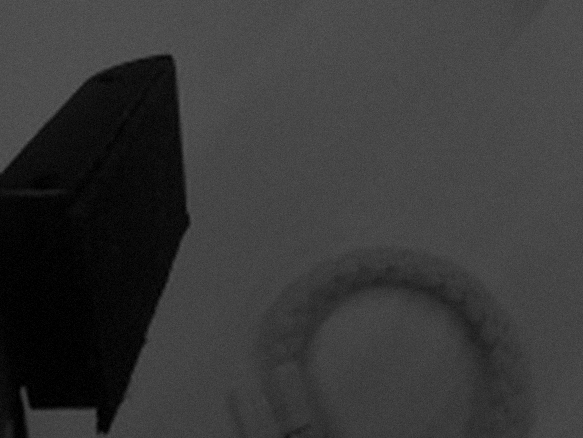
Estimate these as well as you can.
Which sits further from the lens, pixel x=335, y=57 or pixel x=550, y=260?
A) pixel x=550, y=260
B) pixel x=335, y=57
B
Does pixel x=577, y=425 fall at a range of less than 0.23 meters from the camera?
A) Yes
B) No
A
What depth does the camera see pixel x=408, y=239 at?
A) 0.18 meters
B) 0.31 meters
A
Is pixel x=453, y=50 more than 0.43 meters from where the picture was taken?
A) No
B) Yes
A
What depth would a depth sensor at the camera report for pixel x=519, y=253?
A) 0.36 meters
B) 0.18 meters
B
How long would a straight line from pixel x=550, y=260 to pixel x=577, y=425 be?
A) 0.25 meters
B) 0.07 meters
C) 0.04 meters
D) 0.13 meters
C
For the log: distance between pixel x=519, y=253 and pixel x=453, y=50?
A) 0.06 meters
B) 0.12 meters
A
